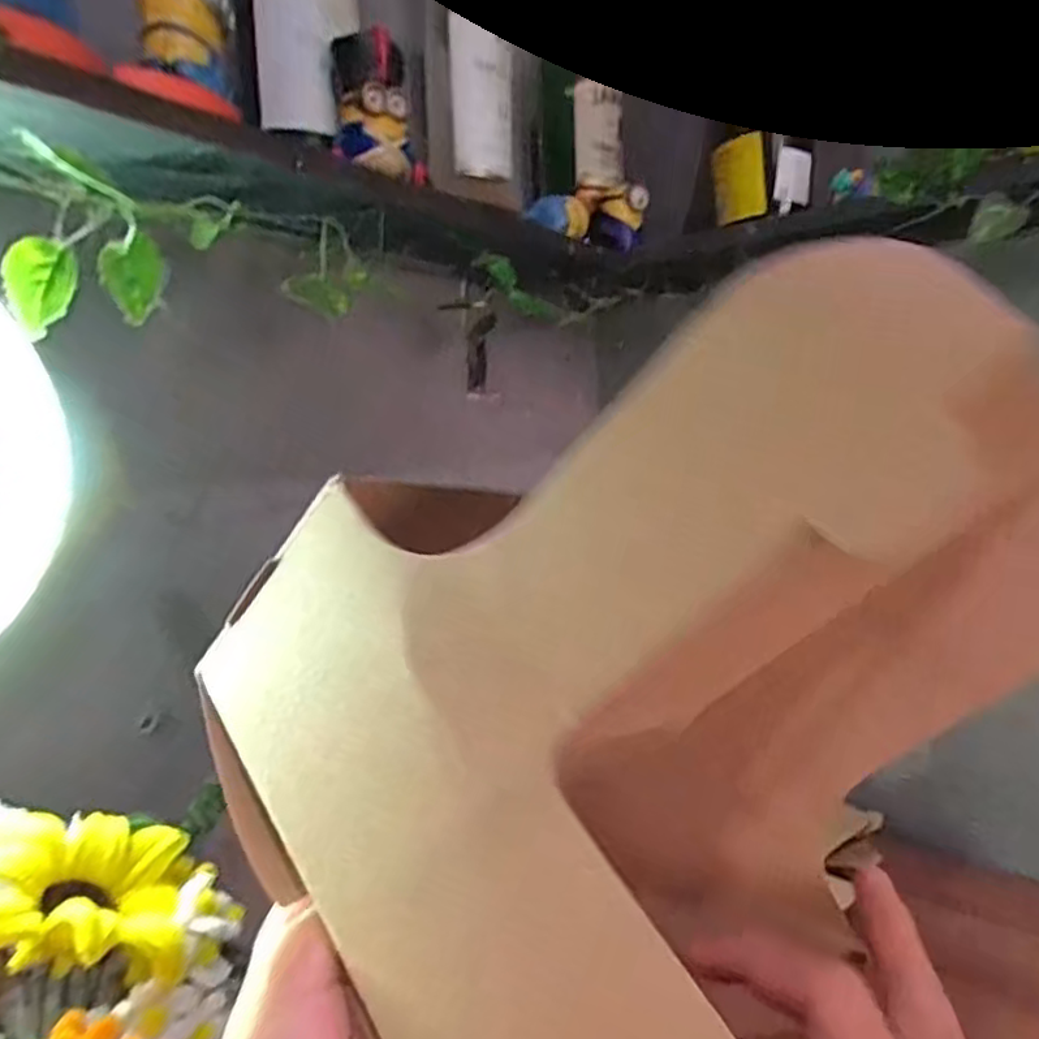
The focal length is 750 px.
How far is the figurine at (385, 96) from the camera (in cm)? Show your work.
Edge pixels: (375, 25), (407, 183)
Physical size: about 10.2 cm
Size in pixels = sqrt((407 - 375)^2 + (183 - 25)^2) = 161 px
Depth = focal length * physical size / size in pixels = 750 * 10.2 / 161 = 47.5 cm
